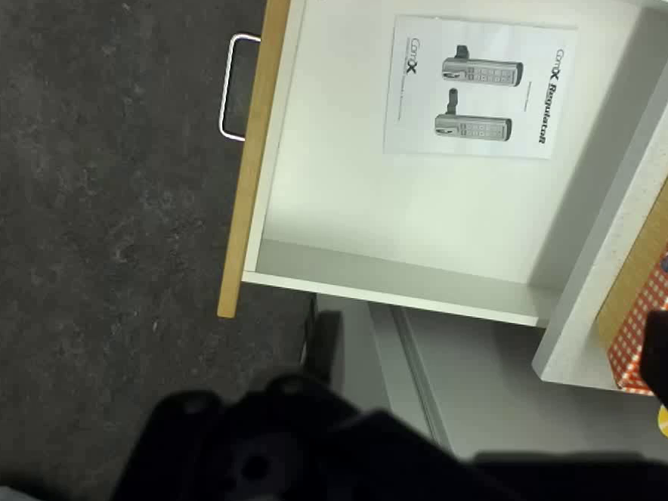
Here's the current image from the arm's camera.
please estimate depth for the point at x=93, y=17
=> 1.288 m
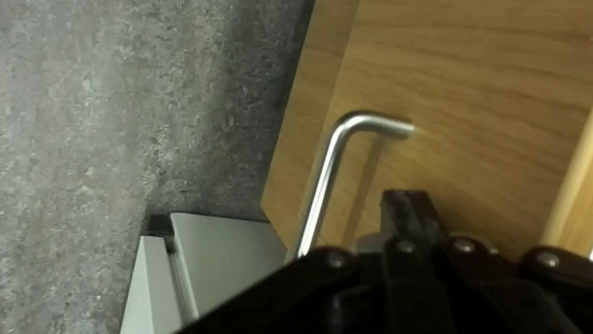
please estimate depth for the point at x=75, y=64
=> 0.888 m
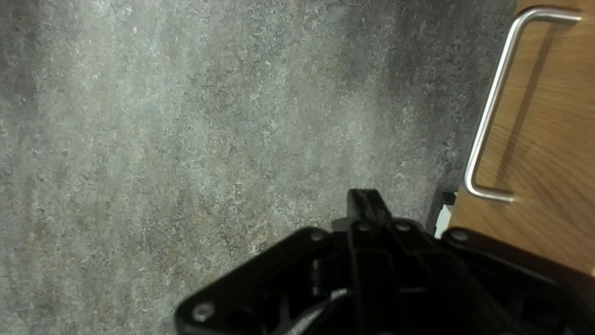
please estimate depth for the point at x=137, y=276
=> 1.300 m
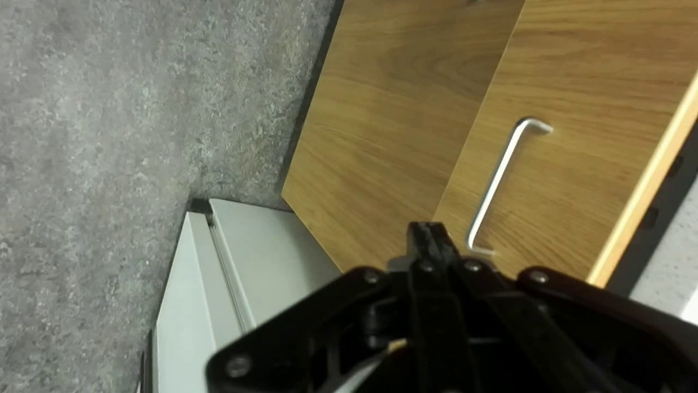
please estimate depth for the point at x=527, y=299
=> 0.102 m
